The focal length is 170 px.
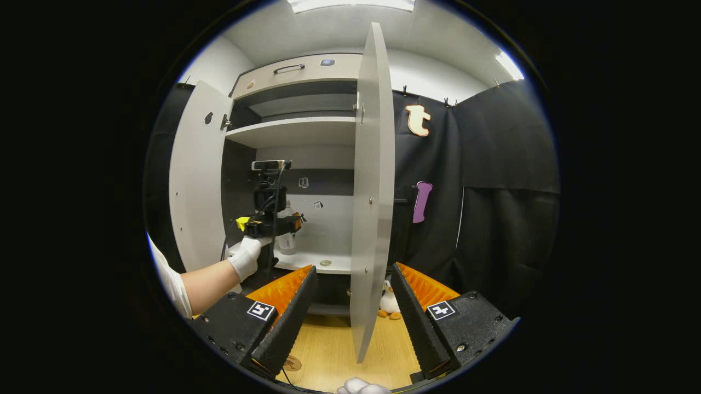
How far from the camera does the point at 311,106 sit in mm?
549

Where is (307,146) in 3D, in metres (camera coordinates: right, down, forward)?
(-0.180, -0.300, 0.623)

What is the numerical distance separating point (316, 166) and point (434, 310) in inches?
26.04

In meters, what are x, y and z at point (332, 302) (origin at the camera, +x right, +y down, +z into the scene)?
(-0.068, 0.383, 0.509)

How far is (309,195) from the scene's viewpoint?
0.67 metres

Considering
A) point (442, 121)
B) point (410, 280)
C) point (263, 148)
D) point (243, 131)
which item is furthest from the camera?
point (442, 121)

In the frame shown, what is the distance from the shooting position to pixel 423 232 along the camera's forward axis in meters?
1.00

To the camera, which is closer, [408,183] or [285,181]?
[285,181]

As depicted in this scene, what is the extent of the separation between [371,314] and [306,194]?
576mm

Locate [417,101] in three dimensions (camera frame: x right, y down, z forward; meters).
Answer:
(0.470, -0.870, 0.825)

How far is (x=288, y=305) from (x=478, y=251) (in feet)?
3.76

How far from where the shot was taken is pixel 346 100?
49.8cm

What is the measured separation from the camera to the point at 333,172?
649 mm

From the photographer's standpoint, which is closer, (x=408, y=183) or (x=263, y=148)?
(x=263, y=148)

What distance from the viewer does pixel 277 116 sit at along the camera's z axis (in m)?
0.60

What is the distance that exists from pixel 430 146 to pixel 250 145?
1012mm

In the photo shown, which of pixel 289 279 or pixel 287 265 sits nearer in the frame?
pixel 289 279

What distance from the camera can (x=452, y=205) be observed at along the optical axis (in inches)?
37.78

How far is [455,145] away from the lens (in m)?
0.88

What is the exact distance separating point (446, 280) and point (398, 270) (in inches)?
52.19

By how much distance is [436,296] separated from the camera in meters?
0.09

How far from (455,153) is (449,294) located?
3.804 ft

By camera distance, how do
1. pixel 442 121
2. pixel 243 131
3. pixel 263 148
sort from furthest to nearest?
pixel 442 121, pixel 263 148, pixel 243 131
